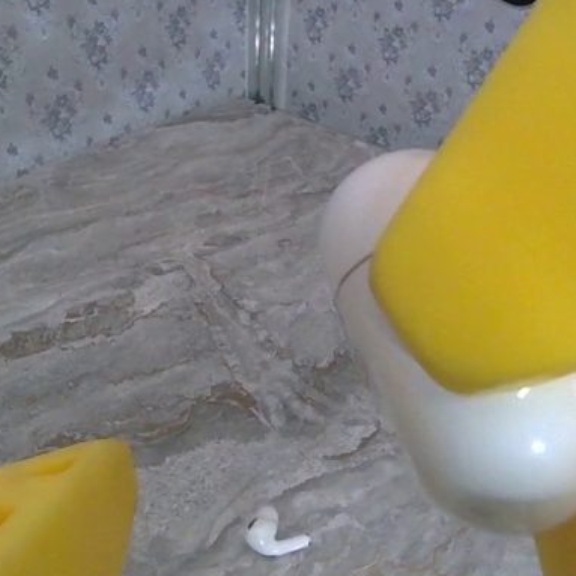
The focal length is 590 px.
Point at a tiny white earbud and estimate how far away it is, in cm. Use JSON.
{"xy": [263, 540], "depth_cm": 29.0}
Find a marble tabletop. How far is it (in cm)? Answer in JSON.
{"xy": [59, 312], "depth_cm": 42.3}
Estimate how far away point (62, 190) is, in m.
0.563
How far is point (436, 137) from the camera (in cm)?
74.5
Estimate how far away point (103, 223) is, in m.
0.522
